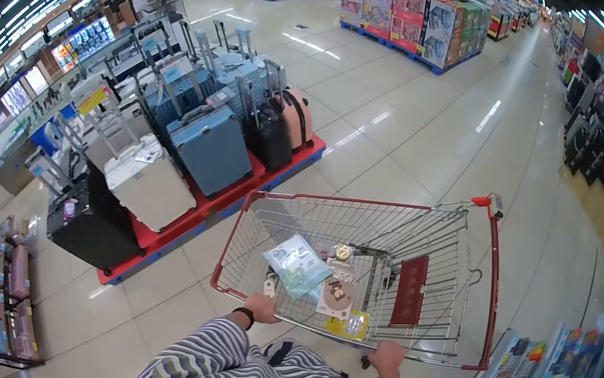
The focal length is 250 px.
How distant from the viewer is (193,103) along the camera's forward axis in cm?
129.7

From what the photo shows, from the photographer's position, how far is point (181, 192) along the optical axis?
49.65 inches

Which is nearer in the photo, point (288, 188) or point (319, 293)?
point (319, 293)

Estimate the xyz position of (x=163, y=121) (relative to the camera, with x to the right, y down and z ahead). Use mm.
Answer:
(-732, -364, 1159)

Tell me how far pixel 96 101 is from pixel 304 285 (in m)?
1.226

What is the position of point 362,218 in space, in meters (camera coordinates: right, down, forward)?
(0.233, 0.113, 0.942)

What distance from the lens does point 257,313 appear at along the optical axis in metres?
0.642

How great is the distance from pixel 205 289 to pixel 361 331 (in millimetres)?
1061

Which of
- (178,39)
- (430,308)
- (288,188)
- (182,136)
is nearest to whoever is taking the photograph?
(430,308)

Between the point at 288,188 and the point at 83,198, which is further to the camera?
the point at 288,188

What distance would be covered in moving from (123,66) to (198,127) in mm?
2374

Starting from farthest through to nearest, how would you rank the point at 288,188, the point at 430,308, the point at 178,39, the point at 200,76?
the point at 178,39 > the point at 288,188 > the point at 200,76 > the point at 430,308

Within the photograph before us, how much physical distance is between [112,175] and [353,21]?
4182 mm

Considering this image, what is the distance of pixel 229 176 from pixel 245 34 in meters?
0.945

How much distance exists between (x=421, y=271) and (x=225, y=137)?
107.6cm

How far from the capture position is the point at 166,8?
11.822ft

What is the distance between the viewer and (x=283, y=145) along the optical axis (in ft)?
5.561

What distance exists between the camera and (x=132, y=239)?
131.6cm

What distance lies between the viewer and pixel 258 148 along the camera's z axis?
5.322 ft

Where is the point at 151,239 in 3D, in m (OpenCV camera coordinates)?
(-0.968, 0.338, 1.392)

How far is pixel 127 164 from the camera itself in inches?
39.01

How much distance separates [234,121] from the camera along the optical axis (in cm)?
119.3

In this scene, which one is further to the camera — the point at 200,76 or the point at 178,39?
the point at 178,39
